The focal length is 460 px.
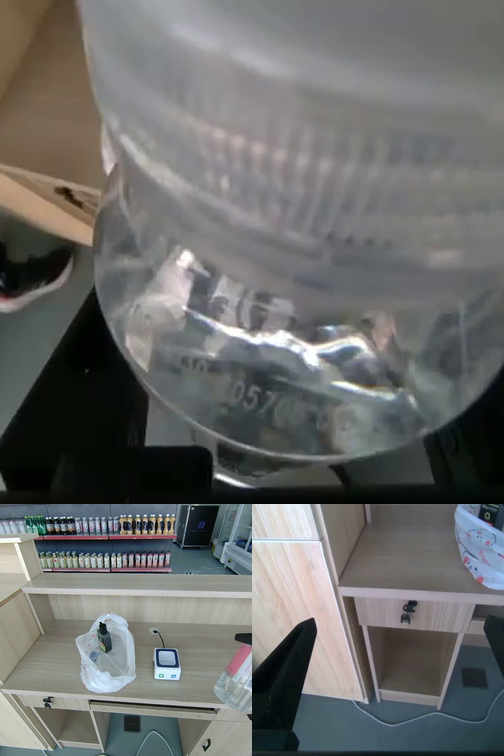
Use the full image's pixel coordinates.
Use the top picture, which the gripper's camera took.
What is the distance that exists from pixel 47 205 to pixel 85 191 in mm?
276

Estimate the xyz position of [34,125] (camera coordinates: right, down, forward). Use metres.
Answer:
(-0.360, -0.210, 0.734)

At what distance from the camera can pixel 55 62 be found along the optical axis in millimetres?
764

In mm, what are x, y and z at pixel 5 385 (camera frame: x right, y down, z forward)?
(-784, 425, 1405)

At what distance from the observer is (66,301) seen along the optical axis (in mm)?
1421

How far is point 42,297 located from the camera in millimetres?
1452

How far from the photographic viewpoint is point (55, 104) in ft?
2.406

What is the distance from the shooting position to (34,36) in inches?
30.14

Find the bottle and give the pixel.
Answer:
(314, 252)

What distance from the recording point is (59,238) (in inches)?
58.78

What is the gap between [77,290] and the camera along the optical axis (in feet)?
4.638

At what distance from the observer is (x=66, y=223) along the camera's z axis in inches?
39.33
